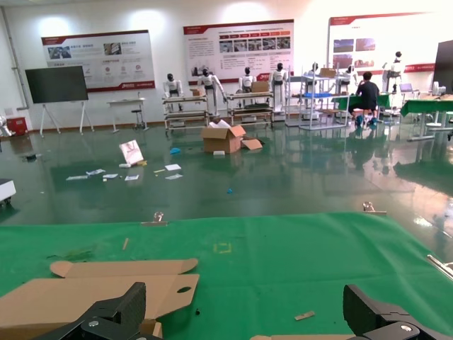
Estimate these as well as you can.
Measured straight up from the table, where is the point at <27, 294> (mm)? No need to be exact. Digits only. 28
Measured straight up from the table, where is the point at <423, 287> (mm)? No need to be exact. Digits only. 0
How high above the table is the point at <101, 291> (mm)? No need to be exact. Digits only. 19
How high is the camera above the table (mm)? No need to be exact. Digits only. 339
